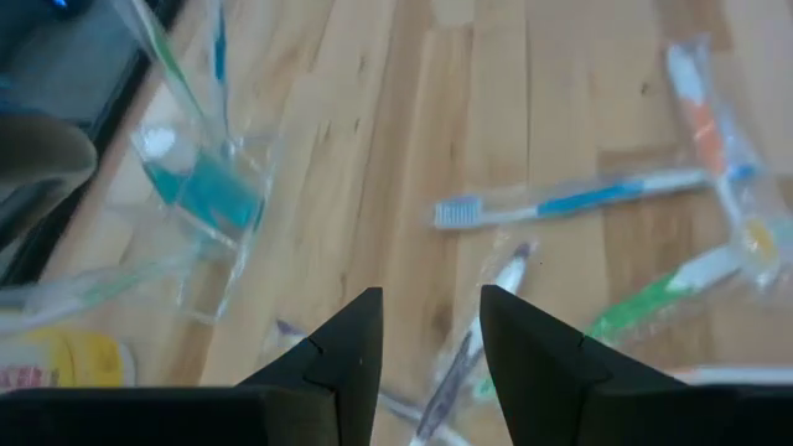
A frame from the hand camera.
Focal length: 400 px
To grab the toothbrush located at (464, 212), do I steer left or right? Format: JSON
Answer: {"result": "right"}
Going 24 centimeters along the direction the fingers point: short of the toothbrush located at (464, 212) still? Format: JSON
Answer: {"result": false}
